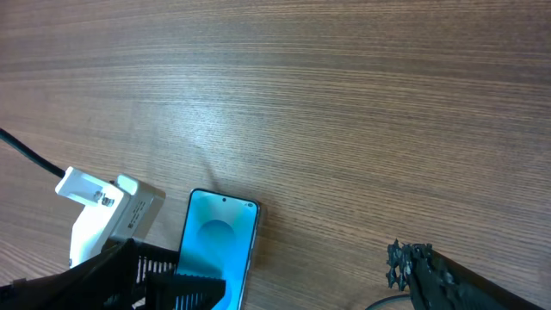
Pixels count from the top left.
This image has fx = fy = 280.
distance from camera to the spot at pixel x=372, y=43, in mm? Answer in a sentence.

That's 255 millimetres.

So how far away from us is the spot at pixel x=183, y=31 in this picture, in mm? Tell me briefly.

Around 327 millimetres.

farther from camera: the spot at pixel x=352, y=238 than the spot at pixel x=150, y=58?

nope

The spot at pixel x=439, y=212 — depth, in mm? Answer in a sentence.

The camera is 223 millimetres from the spot at pixel x=439, y=212.

The spot at pixel x=467, y=180 is how far from the camera, in mm? Tell me briefly.

219 millimetres, roughly.

The spot at pixel x=473, y=86 — depth, in mm? Tell me briefly.

About 225 millimetres from the camera.

